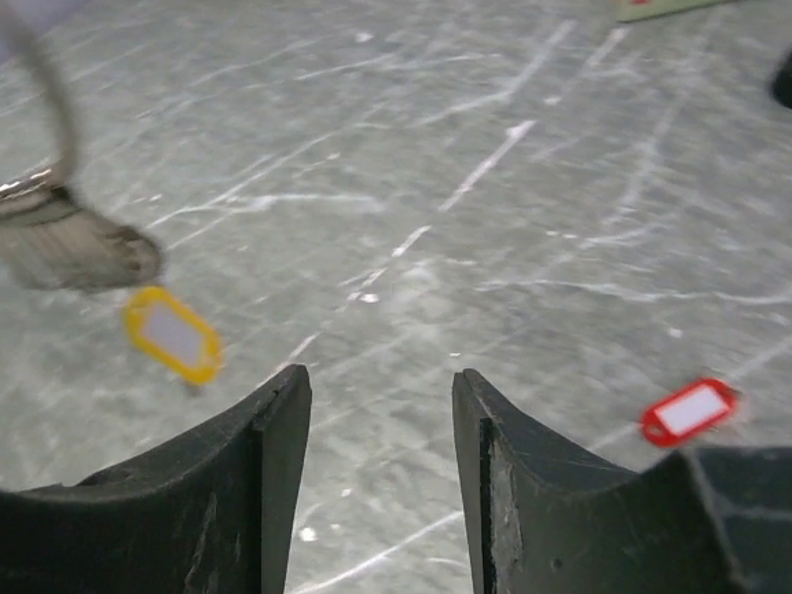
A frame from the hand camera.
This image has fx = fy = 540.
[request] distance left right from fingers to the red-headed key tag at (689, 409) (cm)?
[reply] 14.8 centimeters to the right
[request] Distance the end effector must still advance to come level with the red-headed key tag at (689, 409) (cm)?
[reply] 5.3 centimeters
